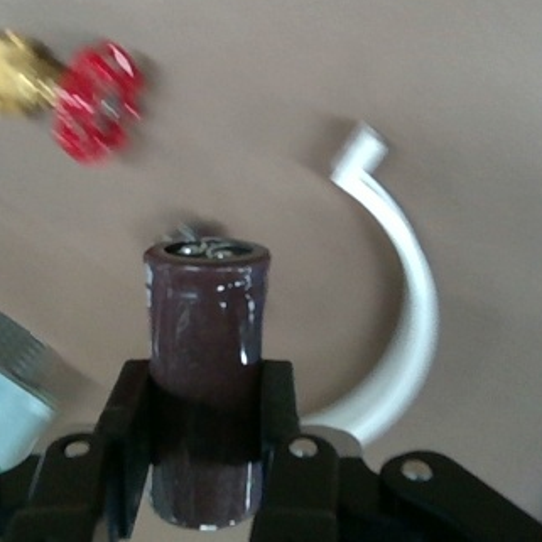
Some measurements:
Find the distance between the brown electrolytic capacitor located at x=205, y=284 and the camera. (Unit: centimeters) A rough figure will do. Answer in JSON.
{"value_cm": 14}
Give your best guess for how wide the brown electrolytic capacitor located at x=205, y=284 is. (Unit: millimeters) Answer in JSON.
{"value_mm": 23}
